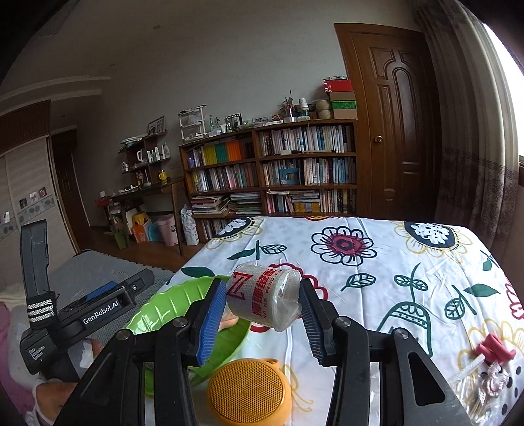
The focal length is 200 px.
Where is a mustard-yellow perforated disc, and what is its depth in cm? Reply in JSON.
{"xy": [249, 393], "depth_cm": 11.7}
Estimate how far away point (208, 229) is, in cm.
211.7
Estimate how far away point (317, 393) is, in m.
0.17
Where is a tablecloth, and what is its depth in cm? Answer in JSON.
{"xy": [377, 279], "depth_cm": 30.9}
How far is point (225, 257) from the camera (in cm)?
45.3
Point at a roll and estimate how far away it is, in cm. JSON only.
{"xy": [265, 300], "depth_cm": 10.9}
